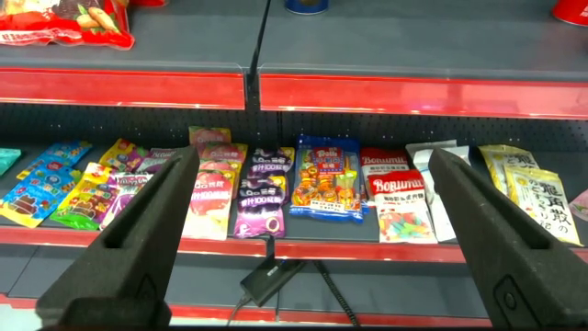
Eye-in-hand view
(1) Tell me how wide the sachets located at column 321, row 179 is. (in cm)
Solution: 15.6 centimetres
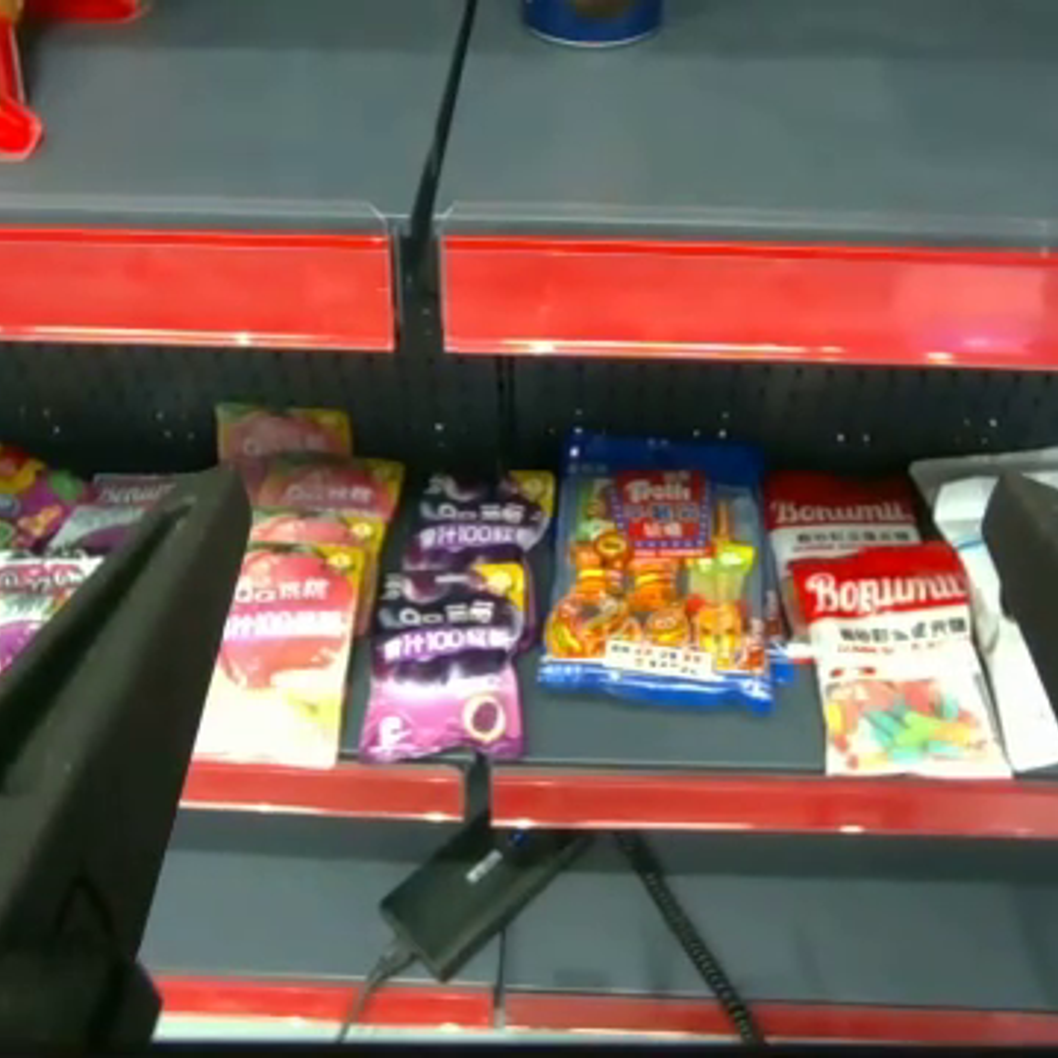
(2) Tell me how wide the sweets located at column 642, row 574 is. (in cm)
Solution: 15.8 centimetres
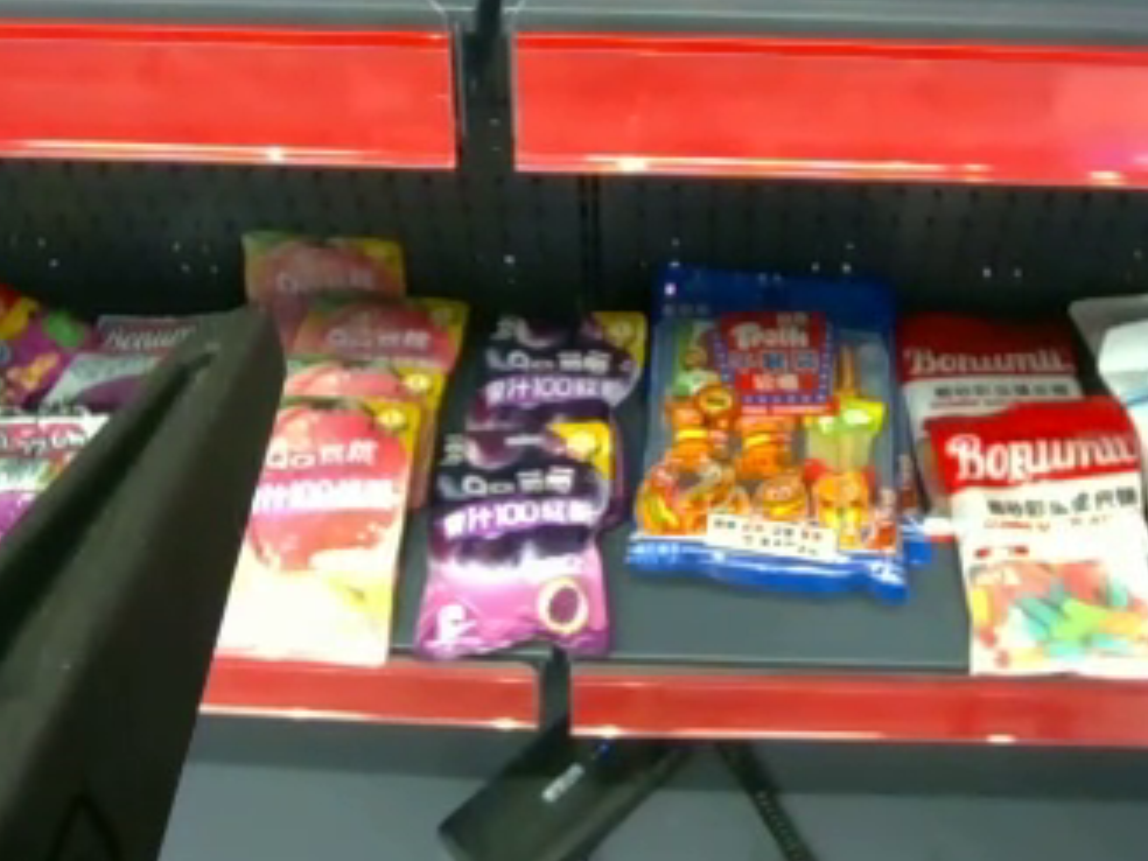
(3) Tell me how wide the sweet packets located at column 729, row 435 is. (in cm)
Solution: 15.6 centimetres
